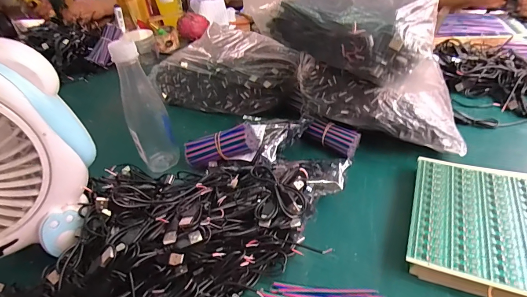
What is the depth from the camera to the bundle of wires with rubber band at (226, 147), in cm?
48.0
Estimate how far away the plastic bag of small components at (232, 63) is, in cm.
65.8
